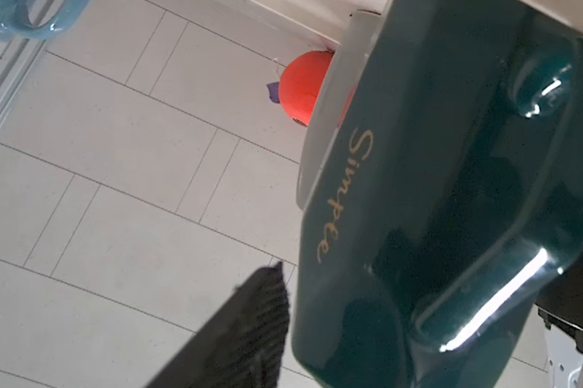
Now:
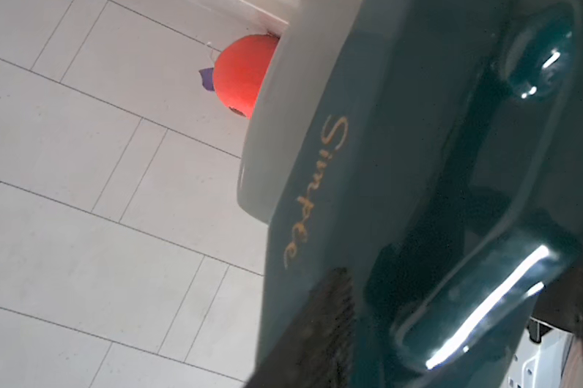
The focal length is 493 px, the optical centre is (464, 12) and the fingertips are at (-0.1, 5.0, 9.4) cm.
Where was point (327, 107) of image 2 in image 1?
[352, 122]
